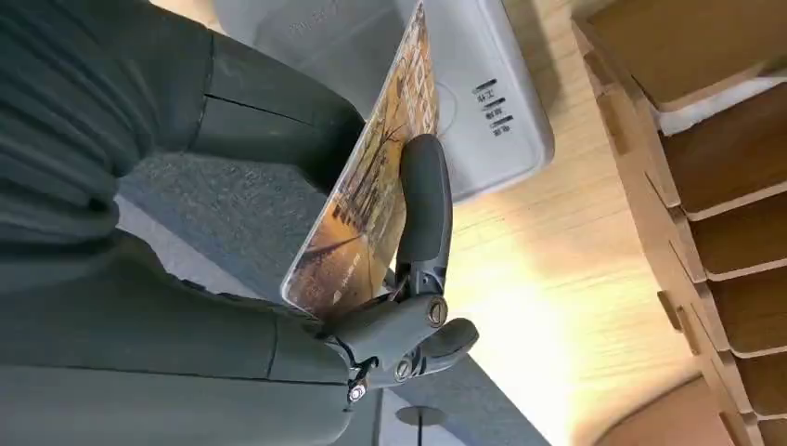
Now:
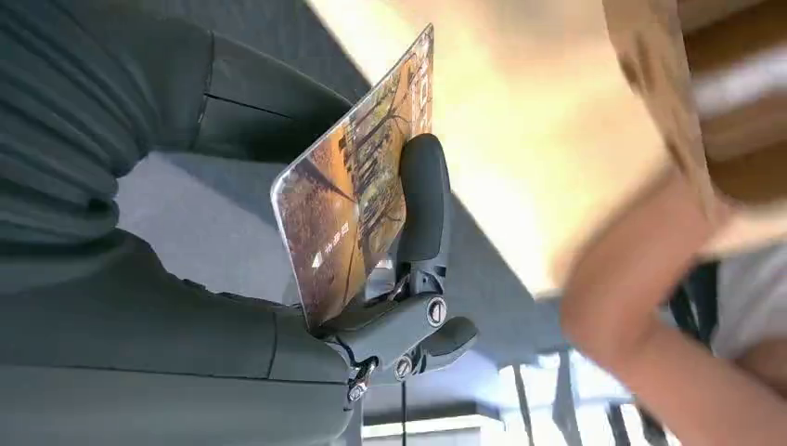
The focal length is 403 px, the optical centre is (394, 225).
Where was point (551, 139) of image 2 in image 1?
[587, 333]
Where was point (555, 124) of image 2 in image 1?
[591, 321]
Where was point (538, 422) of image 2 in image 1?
out of view
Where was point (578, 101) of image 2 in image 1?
[615, 305]
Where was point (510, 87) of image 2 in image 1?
[544, 291]
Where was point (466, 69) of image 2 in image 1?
[499, 275]
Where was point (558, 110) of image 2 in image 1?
[594, 310]
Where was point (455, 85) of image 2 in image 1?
[487, 286]
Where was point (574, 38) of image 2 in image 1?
[611, 257]
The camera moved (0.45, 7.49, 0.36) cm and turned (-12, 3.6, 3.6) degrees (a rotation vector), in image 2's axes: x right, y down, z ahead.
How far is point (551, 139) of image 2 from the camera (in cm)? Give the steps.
Match in image 1: (587, 333)
Lens distortion: small
Corrected for the turn = (587, 333) rotated by (12, -3.6, -3.6) degrees = (555, 234)
Shift in y = 234 - 139 = 95 px
Pixels from centre = 234 - 225 = 9 px
Depth = (focal length * move down - pixels from centre * move ahead) / shift = (403 * 7.49 - 9 * 0.36) / 95 = (3018.47 - 3.24) / 95 = 3015.23 / 95 = 31.7 cm
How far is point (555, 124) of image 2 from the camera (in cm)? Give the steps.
Match in image 1: (591, 321)
Lens distortion: small
Corrected for the turn = (591, 321) rotated by (12, -3.6, -3.6) degrees = (559, 222)
Shift in y = 222 - 124 = 98 px
Pixels from centre = 222 - 225 = -3 px
Depth = (focal length * move down - pixels from centre * move ahead) / shift = (403 * 7.49 - (-3) * 0.36) / 98 = (3018.47 - (-1.08)) / 98 = 3019.55 / 98 = 30.8 cm
